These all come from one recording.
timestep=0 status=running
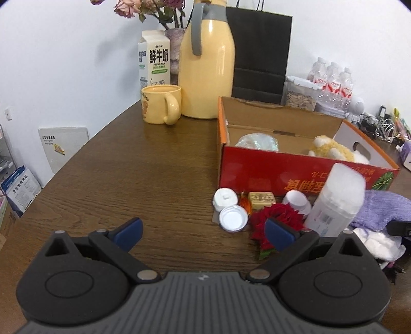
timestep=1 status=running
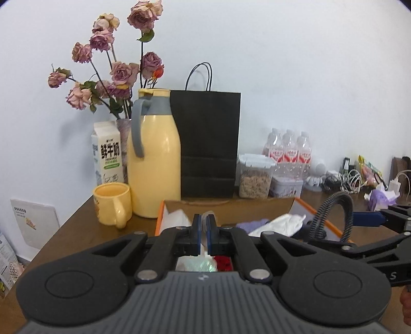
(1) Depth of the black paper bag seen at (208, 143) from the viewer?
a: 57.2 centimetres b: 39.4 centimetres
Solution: a
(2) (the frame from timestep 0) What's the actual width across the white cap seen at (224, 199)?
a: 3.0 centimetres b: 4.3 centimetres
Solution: a
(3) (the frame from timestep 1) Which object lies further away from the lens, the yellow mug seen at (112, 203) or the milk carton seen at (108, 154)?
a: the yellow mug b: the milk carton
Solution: b
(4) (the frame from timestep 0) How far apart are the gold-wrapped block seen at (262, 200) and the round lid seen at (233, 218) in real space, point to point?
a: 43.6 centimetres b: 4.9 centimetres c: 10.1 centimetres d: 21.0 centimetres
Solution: b
